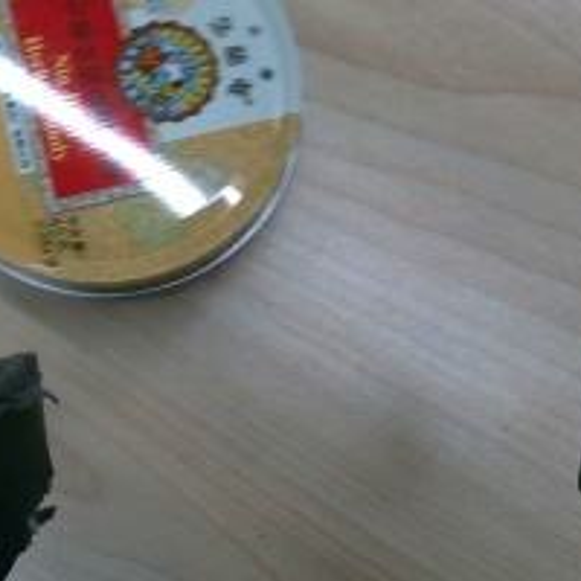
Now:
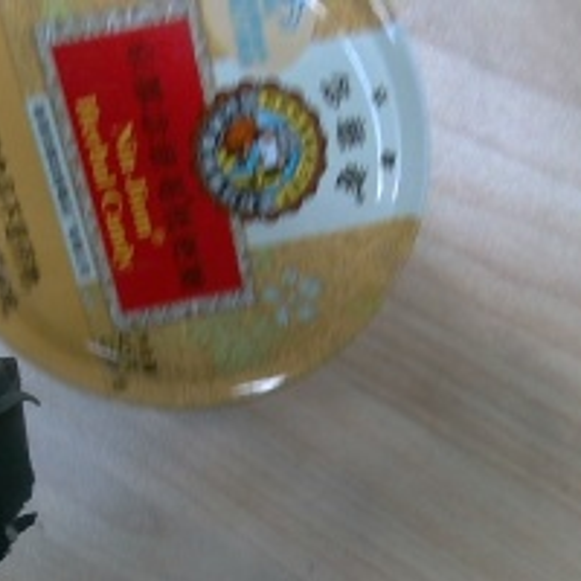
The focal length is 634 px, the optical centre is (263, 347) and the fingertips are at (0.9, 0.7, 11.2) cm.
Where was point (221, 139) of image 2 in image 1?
[136, 63]
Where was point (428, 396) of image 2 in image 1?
[348, 334]
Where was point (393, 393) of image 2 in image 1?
[315, 332]
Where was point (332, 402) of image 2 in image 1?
[261, 345]
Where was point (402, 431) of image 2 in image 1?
[332, 372]
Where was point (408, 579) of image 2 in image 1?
[364, 545]
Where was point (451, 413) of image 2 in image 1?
[375, 352]
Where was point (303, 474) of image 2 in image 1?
[241, 423]
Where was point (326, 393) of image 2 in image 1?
[254, 335]
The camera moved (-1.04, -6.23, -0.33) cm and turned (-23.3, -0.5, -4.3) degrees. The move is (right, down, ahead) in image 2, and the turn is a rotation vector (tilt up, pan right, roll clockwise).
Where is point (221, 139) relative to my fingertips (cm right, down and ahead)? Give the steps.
Same point in image 1: (136, 63)
Lens distortion: small
Corrected for the turn = (136, 63) rotated by (23.3, 0.5, 4.3) degrees = (139, -356)
Shift in y = -356 - 139 = -495 px
Pixels from centre = -356 - 347 = -703 px
Depth = (focal length * move down - pixels from centre * move ahead) / shift = (634 * (-6.23) - (-703) * (-0.33)) / (-495) = (-3949.82 - 231.99) / (-495) = -4181.81 / (-495) = 8.4 cm
Right of the camera = (x - centre x) * depth / focal length = (221 - 263) * 8.4 / 634 = -0.6 cm
Down from the camera = (y - centre y) * depth / focal length = (139 - 347) * 8.4 / 634 = -2.8 cm
Offset = (right, down, depth) - fingertips = (-0.6, -2.8, 8.4) - (0.9, 0.7, 11.2) = (-1.5, -3.5, -2.8) cm
Between the fingers? no
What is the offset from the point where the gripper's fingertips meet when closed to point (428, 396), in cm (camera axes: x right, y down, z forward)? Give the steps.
Same point in image 1: (348, 334)
Lens distortion: small
Corrected for the turn = (348, 334) rotated by (23.3, 0.5, 4.3) degrees = (373, 66)
Shift in y = 66 - 396 = -330 px
Pixels from centre = 66 - 347 = -281 px
Depth = (focal length * move down - pixels from centre * move ahead) / shift = (634 * (-6.23) - (-281) * (-0.33)) / (-330) = (-3949.82 - 92.73) / (-330) = -4042.55 / (-330) = 12.3 cm
Right of the camera = (x - centre x) * depth / focal length = (428 - 263) * 12.3 / 634 = 3.2 cm
Down from the camera = (y - centre y) * depth / focal length = (396 - 347) * 12.3 / 634 = 1.0 cm
Offset = (right, down, depth) - fingertips = (3.2, 1.0, 12.3) - (0.9, 0.7, 11.2) = (2.3, 0.3, 1.1) cm
Between the fingers? maybe
